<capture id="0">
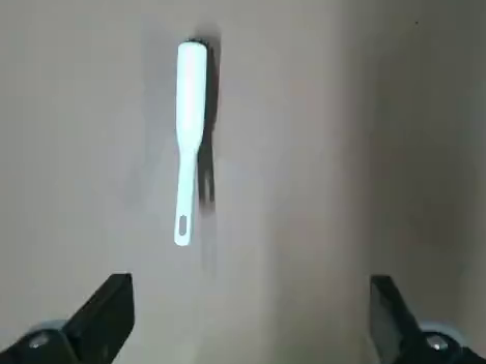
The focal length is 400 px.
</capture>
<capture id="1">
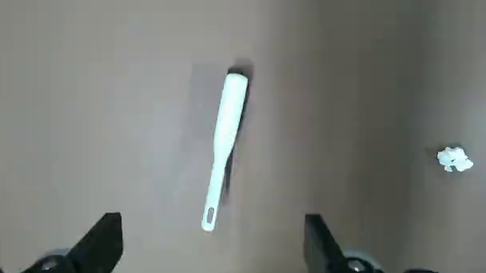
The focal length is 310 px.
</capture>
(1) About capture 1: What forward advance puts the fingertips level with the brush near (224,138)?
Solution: around 15.9 inches
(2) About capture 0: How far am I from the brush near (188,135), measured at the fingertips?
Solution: around 16.9 inches
